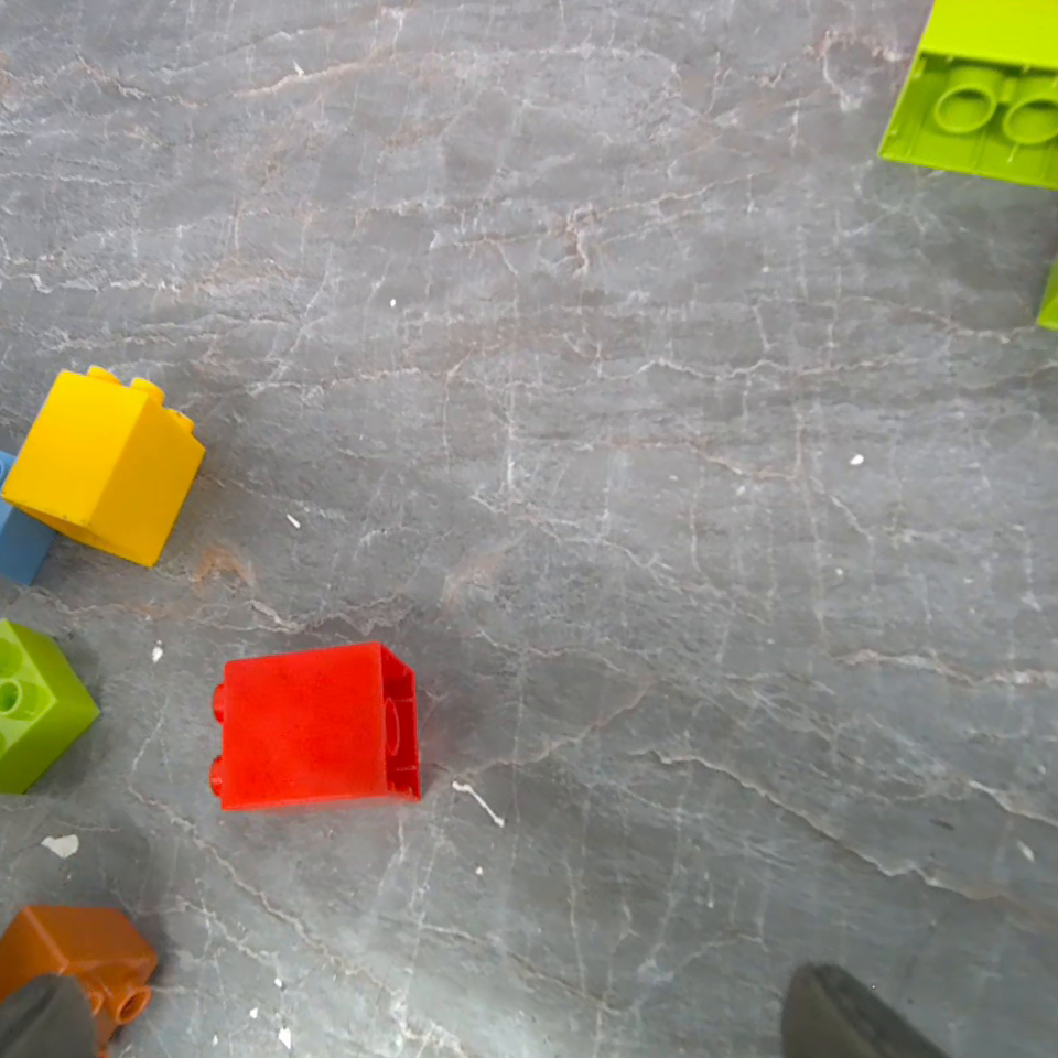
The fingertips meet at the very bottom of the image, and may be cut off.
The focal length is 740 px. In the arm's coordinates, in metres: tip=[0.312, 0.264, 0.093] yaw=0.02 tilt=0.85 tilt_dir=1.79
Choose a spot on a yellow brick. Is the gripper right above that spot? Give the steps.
Yellow brick: pixel (108, 462)
Spot straight below the gripper: (518, 954)
Error right in the image: about -0.102 m
Error up in the image: about 0.111 m
Image right, in the arm's axes = (cos(yaw), sin(yaw)) = (cos(0.02), sin(0.02)) = (1.000, 0.020)
Image up, in the arm's axes = (-sin(yaw), cos(yaw)) = (-0.020, 1.000)
Move = error right * image right + error up * image up = -0.102 * (1.000, 0.020) + 0.111 * (-0.020, 1.000) = (-0.104, 0.109) m
Goal = tip + move = (0.312, 0.264) + (-0.104, 0.109) = (0.208, 0.373) m
Distance to move = sqrt((-0.104)^2 + 0.109^2) = 0.151 m
Lined up (within 0.02 m)? 0.151 >= 0.02, so no
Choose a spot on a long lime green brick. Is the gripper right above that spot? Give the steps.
Long lime green brick: pixel (1034, 72)
Spot straight below the gripper: (518, 954)
Error right in the image: about 0.137 m
Error up in the image: about 0.189 m
Image right, in the arm's axes = (cos(yaw), sin(yaw)) = (cos(0.02), sin(0.02)) = (1.000, 0.020)
Image up, in the arm's axes = (-sin(yaw), cos(yaw)) = (-0.020, 1.000)
Move = error right * image right + error up * image up = 0.137 * (1.000, 0.020) + 0.189 * (-0.020, 1.000) = (0.133, 0.192) m
Goal = tip + move = (0.312, 0.264) + (0.133, 0.192) = (0.445, 0.456) m
Distance to move = sqrt(0.133^2 + 0.192^2) = 0.234 m
Lined up (within 0.02 m)? 0.234 >= 0.02, so no
